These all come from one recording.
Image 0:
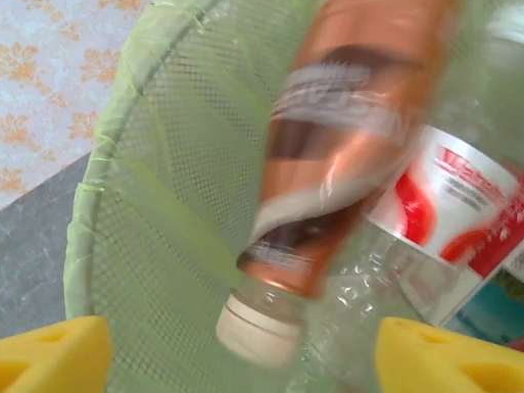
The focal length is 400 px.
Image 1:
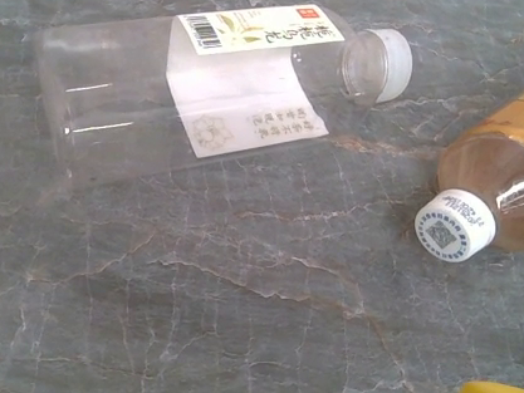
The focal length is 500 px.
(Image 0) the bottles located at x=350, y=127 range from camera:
147 millimeters.
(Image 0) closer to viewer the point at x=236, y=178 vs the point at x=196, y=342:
The point at x=196, y=342.
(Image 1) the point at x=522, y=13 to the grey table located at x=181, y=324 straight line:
359 millimeters.
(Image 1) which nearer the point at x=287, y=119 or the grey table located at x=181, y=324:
The grey table located at x=181, y=324.
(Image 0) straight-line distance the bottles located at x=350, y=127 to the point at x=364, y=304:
93 millimeters.
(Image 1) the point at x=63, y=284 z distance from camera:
209 millimeters.
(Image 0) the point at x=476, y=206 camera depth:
172 millimeters.
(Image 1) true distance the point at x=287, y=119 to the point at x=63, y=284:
154 millimeters.
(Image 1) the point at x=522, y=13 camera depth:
407 millimeters.
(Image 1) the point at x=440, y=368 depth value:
236 millimeters.
